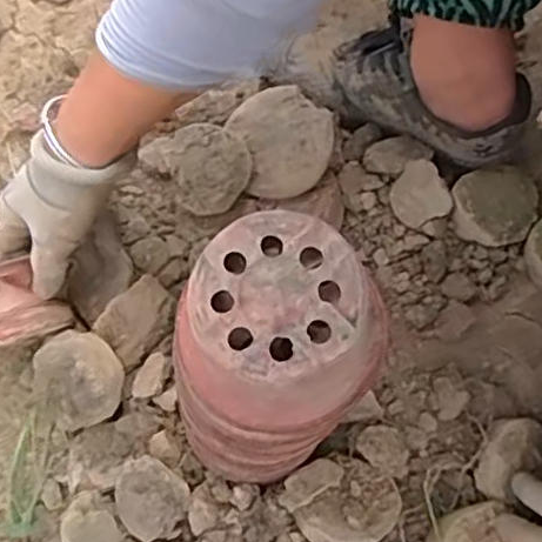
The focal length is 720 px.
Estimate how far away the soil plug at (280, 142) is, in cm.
58.8
